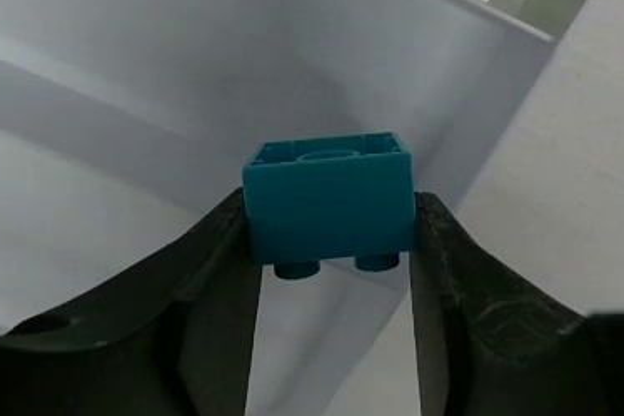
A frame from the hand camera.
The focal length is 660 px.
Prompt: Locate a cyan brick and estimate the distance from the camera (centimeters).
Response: column 327, row 202, 12.5 cm

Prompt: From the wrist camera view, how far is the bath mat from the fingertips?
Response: I'd need a view that shows the bath mat, and this one doesn't.

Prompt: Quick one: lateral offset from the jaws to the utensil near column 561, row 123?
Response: I don't see any utensil in this image.

